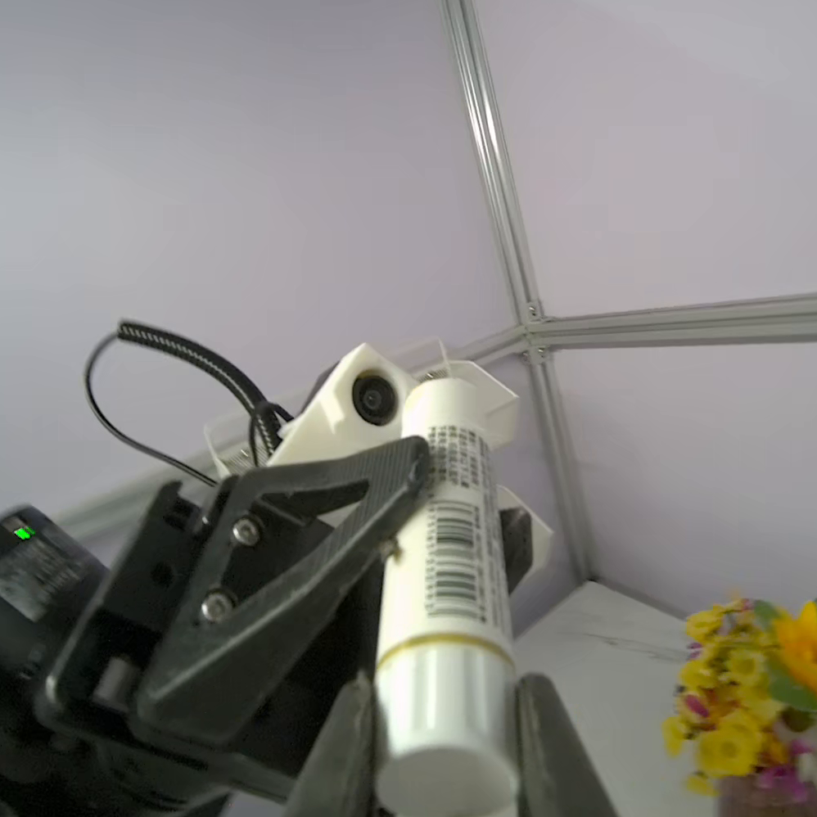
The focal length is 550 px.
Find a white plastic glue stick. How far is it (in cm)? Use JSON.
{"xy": [443, 661], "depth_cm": 8.6}
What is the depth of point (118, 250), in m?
0.588
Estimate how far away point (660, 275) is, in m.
0.646
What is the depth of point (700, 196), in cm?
57.3
